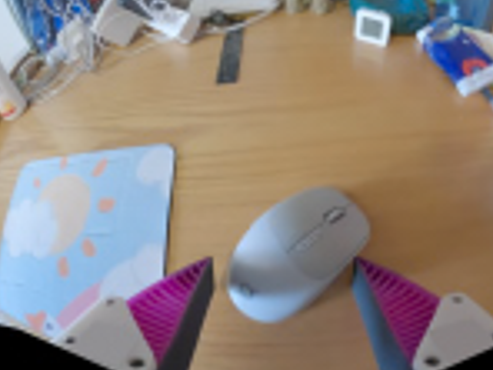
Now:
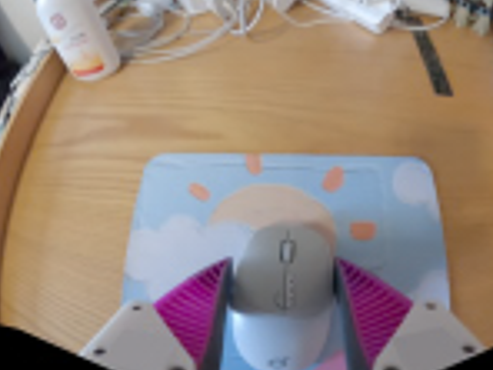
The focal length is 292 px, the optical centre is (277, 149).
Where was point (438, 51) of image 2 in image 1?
[244, 43]
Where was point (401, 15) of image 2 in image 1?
[214, 20]
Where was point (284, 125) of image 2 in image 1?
[88, 133]
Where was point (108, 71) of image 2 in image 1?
[19, 111]
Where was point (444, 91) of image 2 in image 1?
[228, 79]
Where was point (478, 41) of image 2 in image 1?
[310, 21]
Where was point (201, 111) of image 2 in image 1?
[52, 132]
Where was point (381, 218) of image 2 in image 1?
[120, 195]
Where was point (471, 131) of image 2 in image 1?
[242, 111]
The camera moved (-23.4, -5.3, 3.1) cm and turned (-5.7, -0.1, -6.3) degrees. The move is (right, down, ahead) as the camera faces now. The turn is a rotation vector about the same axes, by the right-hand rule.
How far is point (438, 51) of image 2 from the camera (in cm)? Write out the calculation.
Same point in image 1: (244, 43)
Lens distortion: too large to triangulate
Depth ≈ 32.5 cm
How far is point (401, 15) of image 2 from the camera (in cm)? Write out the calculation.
Same point in image 1: (214, 20)
Lens distortion: too large to triangulate
Depth ≈ 33.8 cm
